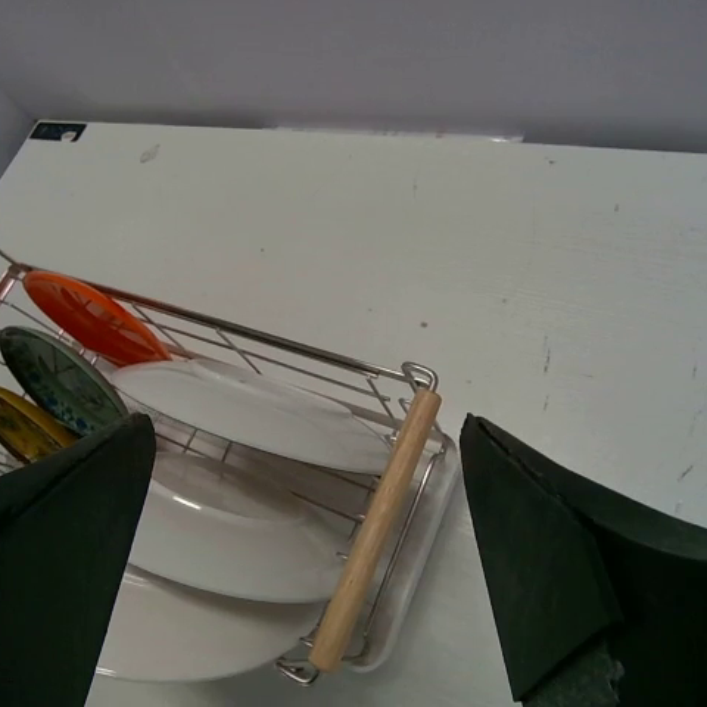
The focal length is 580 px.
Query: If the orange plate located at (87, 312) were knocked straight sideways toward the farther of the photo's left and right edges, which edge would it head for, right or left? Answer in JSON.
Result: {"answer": "right"}
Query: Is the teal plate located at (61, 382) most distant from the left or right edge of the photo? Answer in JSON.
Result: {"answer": "right"}
